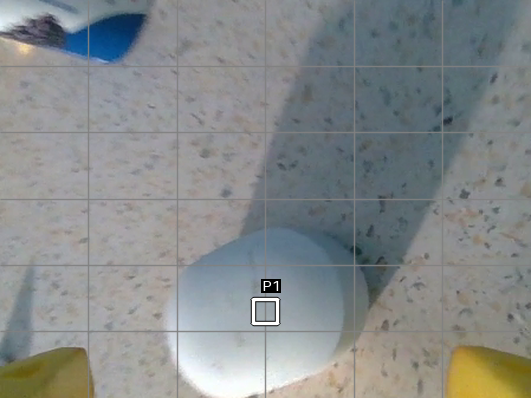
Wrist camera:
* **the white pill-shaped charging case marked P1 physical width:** 4.0 centimetres
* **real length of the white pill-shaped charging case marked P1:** 5.9 centimetres
